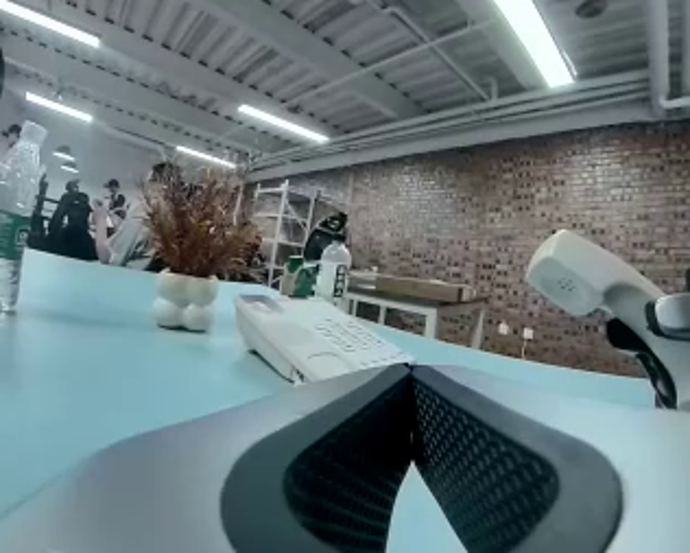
Ranking the handset at x=595, y=280 and pixel x=415, y=132 by distance from the camera, which comes out farther?
A. the handset at x=595, y=280 B. pixel x=415, y=132
Answer: B
At what distance from the camera does pixel x=278, y=210 appear?
A. 18.8 feet B. 156.9 feet C. 38.1 feet D. 77.3 feet
Answer: A
Where along the depth axis is pixel x=381, y=169, counting from the camera?
A. 27.4 feet B. 15.8 feet C. 9.1 feet D. 47.5 feet
Answer: B
Please determine how far apart pixel x=612, y=95 and the handset at x=595, y=280 are.
A. 54.7 feet B. 5.3 feet C. 25.1 feet D. 11.5 feet
Answer: D
Pixel x=328, y=25 is how far from pixel x=278, y=210?
A. 41.8 feet B. 21.9 feet C. 11.4 feet
Answer: C
